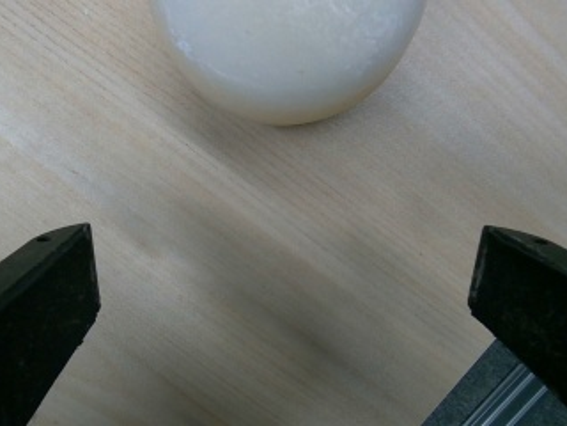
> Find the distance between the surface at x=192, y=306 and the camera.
Approx. 13.3 cm
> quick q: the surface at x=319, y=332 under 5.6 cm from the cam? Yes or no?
No
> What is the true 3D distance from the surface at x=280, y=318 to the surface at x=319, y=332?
Approx. 1.5 cm
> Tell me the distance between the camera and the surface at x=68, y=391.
Approx. 13.4 cm
